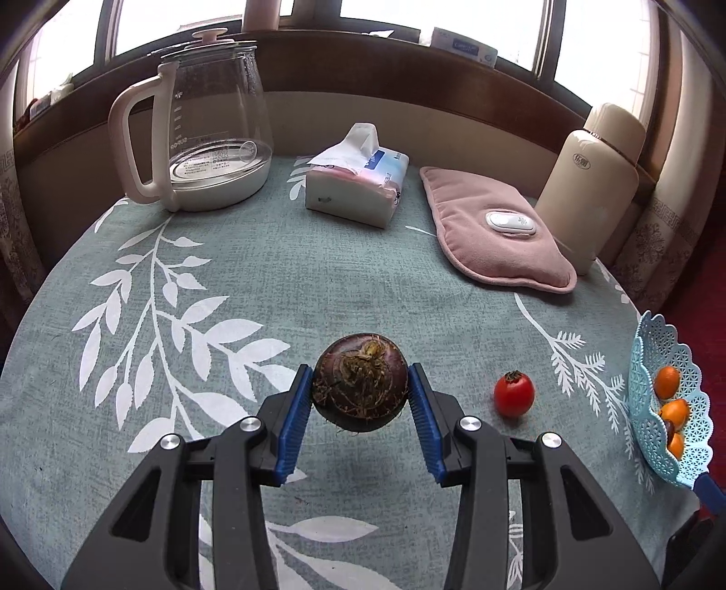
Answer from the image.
(1) which one's actually smaller, the dark brown wrinkled fruit at [361, 373] or the red tomato at [512, 390]?
Solution: red tomato
(2) in this photo, which way does the dark brown wrinkled fruit at [361, 373] have to slide to end up at the red tomato at [512, 390]: right or left?
Solution: right
(3) Quick one: in the image, is the tissue pack at [366, 195] right of the red tomato at [512, 390] or left of it?
Solution: left
(4) in the photo, does the tissue pack at [366, 195] have to go down or up to get to the red tomato at [512, 390]?
Solution: down
(5) The dark brown wrinkled fruit at [361, 373] is staying where it is; to get the tissue pack at [366, 195] there, must it go farther from the camera or closer to it?
Solution: closer
(6) Picture-wise, does getting the dark brown wrinkled fruit at [361, 373] to the tissue pack at [366, 195] require moving it down or up?
Solution: up
(7) would the tissue pack at [366, 195] travel farther from the camera or closer to it on its way to the red tomato at [512, 390]?
Solution: closer
